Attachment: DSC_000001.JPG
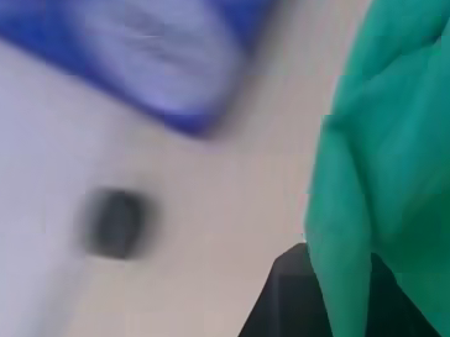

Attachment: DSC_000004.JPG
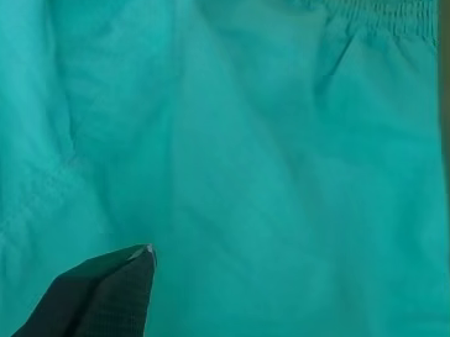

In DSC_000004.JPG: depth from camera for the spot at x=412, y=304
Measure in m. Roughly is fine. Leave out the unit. 0.18
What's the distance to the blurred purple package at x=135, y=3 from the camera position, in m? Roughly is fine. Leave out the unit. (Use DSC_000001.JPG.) 0.35
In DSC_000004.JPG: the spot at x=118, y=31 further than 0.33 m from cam no
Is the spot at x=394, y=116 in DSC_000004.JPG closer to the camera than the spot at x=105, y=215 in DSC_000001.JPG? yes
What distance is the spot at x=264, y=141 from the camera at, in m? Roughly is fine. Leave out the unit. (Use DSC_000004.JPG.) 0.20
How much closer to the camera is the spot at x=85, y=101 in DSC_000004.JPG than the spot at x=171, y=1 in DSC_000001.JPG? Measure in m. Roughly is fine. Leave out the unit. 0.15
